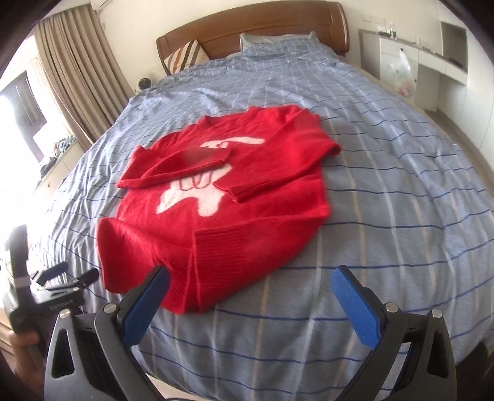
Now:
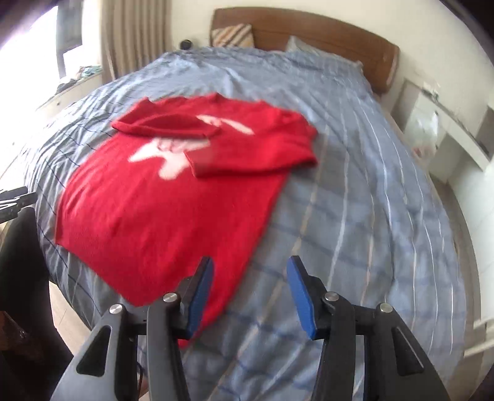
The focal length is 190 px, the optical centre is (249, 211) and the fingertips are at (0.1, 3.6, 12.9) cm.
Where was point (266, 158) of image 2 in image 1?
[294, 160]
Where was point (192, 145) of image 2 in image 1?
[215, 174]
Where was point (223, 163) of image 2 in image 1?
[257, 180]
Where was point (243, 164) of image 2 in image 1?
[276, 174]
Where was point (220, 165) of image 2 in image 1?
[256, 182]
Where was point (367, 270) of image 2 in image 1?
[421, 227]
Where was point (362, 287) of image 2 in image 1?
[423, 244]
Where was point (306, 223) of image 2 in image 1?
[358, 208]
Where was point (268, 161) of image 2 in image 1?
[298, 163]
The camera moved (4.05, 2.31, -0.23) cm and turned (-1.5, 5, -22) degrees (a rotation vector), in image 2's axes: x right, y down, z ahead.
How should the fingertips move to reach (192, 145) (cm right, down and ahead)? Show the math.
Match in image 1: (215, 174)
Lens distortion: too large to triangulate
Estimated depth ≈ 28.1 cm
Right of the camera ≈ -9.0 cm
Down from the camera ≈ -10.6 cm
From the fingertips = (right, down, depth) - fingertips = (-9.0, -10.6, 28.1) - (0.1, 3.6, 12.9) = (-9.1, -14.2, 15.2) cm
Between the fingers? no
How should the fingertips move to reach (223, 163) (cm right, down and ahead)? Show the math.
Match in image 1: (257, 180)
Lens distortion: small
Corrected for the turn = (257, 180) rotated by (1.5, -5, 22) degrees = (253, 177)
Parallax in x = 253 - 223 = 30 px
Pixels from centre = 253 - 249 = 4 px
Depth = (focal length * move right - pixels from centre * move ahead) / parallax = (190 * 4.05 - 4 * (-0.23)) / 30 = (769.5 - (-0.92)) / 30 = 770.42 / 30 = 25.7 cm
Right of the camera ≈ -3.6 cm
Down from the camera ≈ -6.7 cm
From the fingertips = (right, down, depth) - fingertips = (-3.6, -6.7, 25.7) - (0.1, 3.6, 12.9) = (-3.7, -10.3, 12.8) cm
Between the fingers? no
